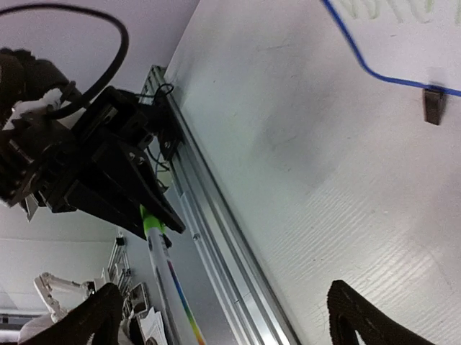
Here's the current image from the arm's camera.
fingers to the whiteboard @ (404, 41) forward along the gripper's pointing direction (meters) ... 0.136
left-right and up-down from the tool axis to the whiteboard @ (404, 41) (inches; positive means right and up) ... 6.3, 4.8
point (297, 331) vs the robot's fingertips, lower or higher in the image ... lower
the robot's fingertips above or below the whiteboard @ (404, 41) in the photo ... below
